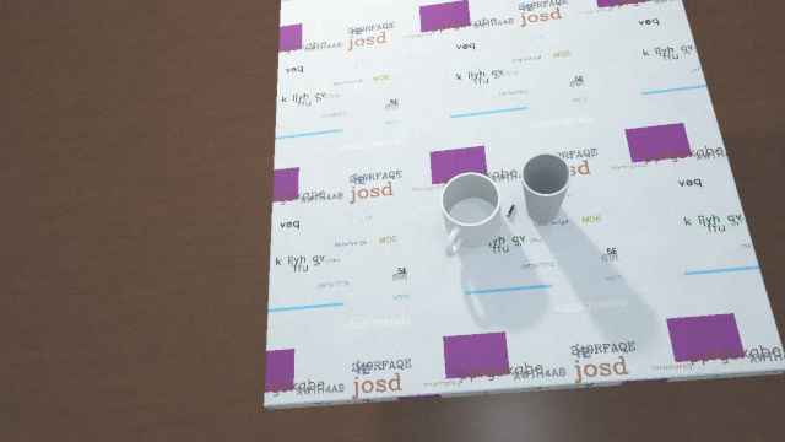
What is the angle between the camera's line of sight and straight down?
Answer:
around 27 deg
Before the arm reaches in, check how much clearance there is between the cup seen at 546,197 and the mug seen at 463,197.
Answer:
around 1.3 inches
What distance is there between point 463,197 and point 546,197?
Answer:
around 6.3 inches
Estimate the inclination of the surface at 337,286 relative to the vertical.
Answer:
around 90 deg
